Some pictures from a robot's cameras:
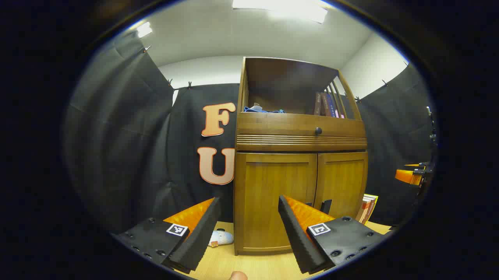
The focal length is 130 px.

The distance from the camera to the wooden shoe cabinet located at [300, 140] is 38 centimeters.
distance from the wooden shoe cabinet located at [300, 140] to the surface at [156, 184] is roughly 93 centimeters
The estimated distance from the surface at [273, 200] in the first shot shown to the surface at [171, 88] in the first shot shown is 130 centimeters.
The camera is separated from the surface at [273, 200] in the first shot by 36 centimeters.
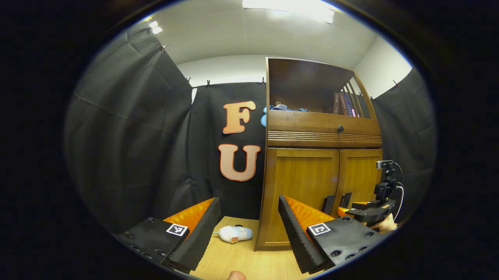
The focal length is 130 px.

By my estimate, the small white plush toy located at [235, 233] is 48 centimeters from the camera.
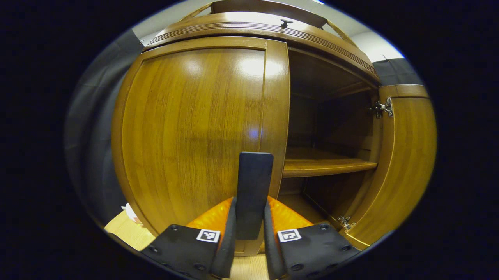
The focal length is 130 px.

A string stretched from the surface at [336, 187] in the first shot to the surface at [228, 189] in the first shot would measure 74 centimeters.
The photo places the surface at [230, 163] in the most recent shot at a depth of 16 centimeters.
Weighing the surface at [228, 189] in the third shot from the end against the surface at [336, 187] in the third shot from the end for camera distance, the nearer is the surface at [336, 187] in the third shot from the end.
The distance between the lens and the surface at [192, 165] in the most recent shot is 15 centimeters.
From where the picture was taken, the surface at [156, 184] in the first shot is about 65 centimeters away.
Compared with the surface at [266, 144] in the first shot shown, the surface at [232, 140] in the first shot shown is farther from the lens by 53 centimeters.
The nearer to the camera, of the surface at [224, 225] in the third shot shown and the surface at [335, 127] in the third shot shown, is the surface at [224, 225] in the third shot shown.
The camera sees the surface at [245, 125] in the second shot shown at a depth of 97 centimeters.
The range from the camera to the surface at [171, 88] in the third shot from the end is 94 centimeters.
